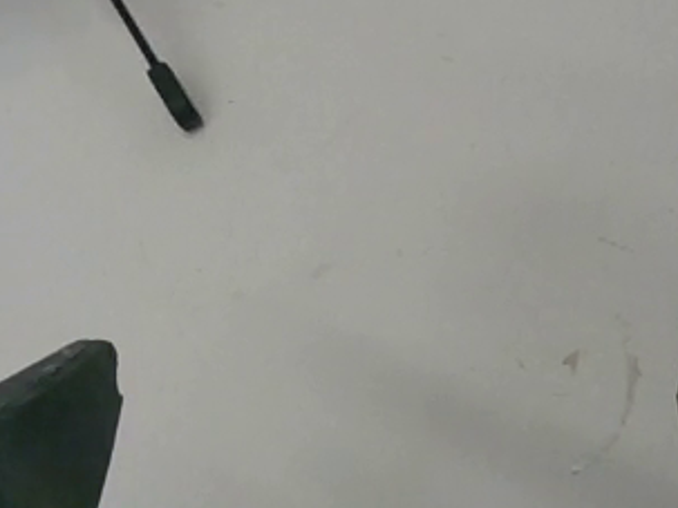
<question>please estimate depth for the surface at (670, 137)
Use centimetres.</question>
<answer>27.4 centimetres or so.</answer>
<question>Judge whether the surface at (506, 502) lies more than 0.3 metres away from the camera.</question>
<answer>no</answer>
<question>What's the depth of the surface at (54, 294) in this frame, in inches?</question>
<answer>12.0 inches, roughly.</answer>
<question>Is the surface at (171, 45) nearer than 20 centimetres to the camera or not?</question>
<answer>no</answer>
